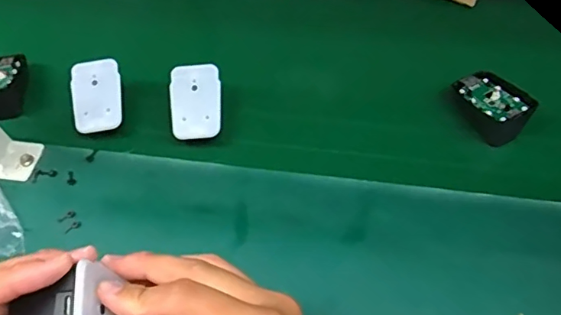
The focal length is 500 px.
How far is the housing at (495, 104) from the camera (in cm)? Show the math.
Endpoints: (454, 81), (522, 129)
Physical span ~ 7.5 cm
Span in pixels = sqrt((522 - 454)**2 + (129 - 81)**2) = 83 px
Distance from the camera = focal length * physical span / span in pixels = 500 * 7.5 / 83 = 45.2 cm
